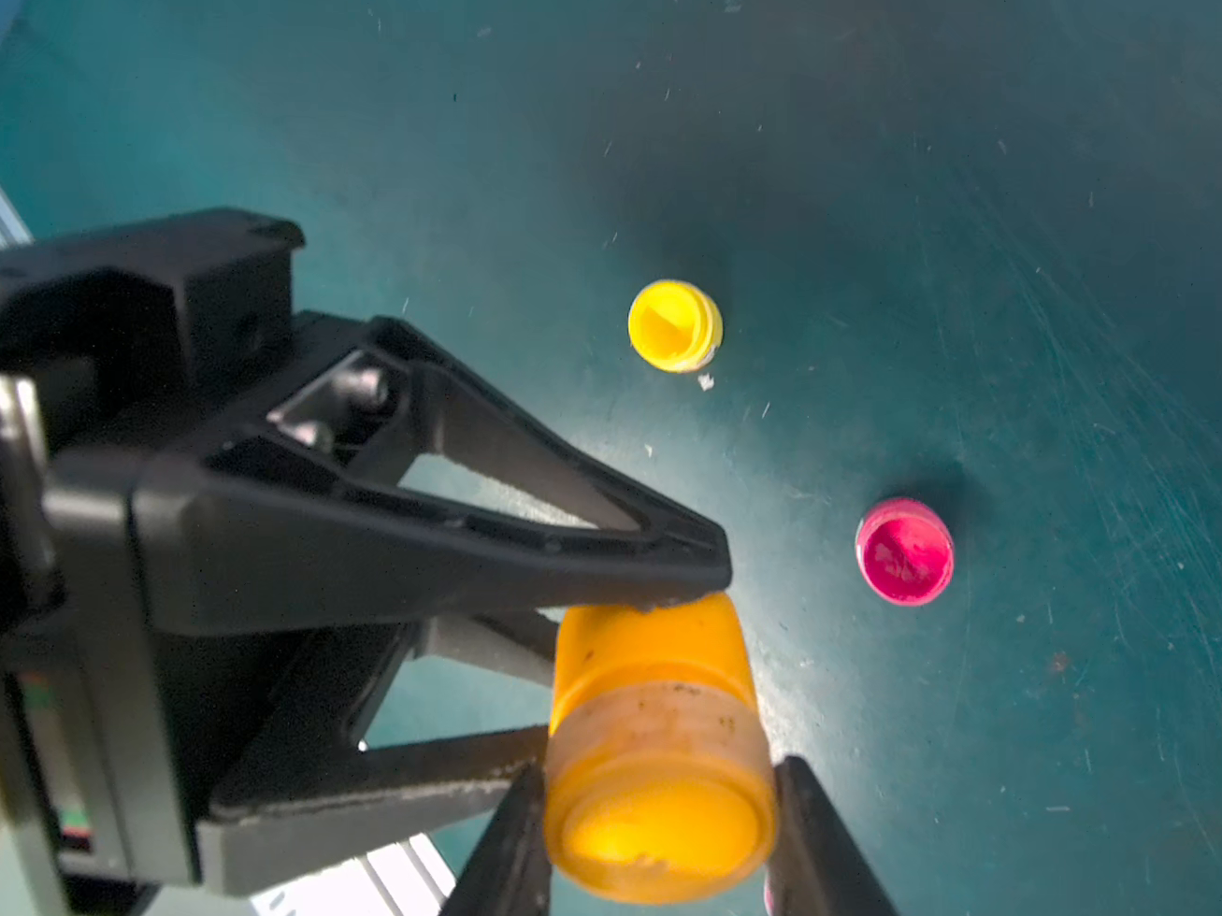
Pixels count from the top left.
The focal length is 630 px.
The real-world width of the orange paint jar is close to 3.3 centimetres.
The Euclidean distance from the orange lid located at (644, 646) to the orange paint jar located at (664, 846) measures 2.7 centimetres.
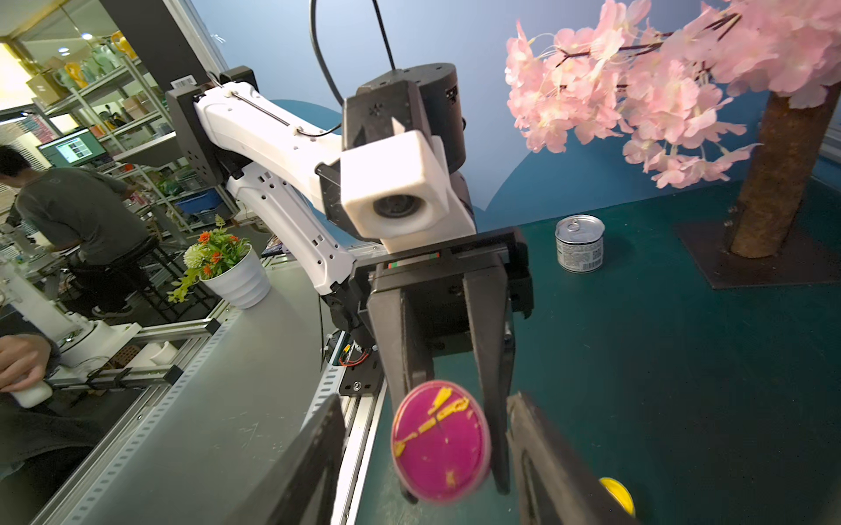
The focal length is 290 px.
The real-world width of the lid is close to 3.2 centimetres.
